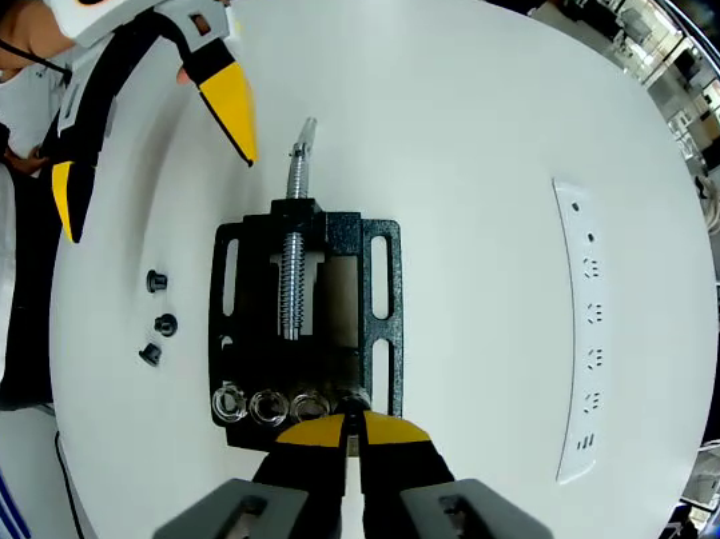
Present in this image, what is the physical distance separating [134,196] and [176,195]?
0.201 feet

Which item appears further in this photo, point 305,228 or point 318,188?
point 318,188

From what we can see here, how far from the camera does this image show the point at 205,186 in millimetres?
210

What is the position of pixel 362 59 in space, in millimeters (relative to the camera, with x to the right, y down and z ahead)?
(5, -230, 246)

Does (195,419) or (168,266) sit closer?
(195,419)

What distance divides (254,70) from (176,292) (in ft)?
0.82

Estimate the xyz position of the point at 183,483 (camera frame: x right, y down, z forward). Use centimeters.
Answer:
(-15.2, 18.5, 15.5)

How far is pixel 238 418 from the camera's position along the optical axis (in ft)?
0.42

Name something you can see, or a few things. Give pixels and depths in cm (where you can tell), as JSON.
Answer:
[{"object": "white power strip", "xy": [583, 350], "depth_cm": 18.7}, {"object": "black vise", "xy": [309, 318]}]

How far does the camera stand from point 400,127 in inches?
8.87

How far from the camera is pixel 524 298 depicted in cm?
19.7

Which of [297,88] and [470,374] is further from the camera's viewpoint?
[297,88]

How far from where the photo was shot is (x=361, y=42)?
25.5 centimetres

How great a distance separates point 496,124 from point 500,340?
0.20 meters

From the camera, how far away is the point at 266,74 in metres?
0.24

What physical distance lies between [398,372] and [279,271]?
103mm

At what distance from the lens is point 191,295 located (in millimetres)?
191

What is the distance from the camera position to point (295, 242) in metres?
0.16
